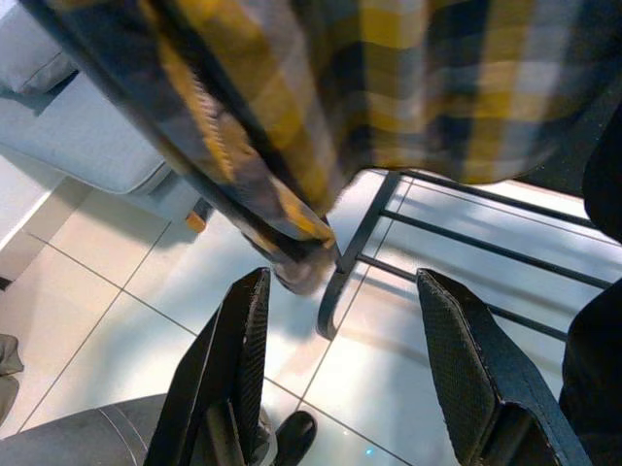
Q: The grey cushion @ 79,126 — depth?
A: Approx. 79 centimetres
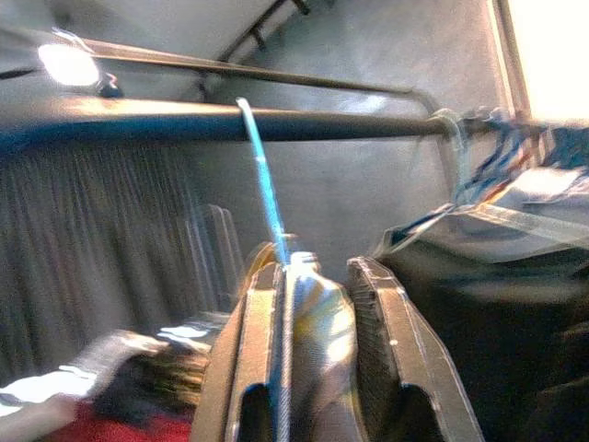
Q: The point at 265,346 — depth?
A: Approx. 7 centimetres
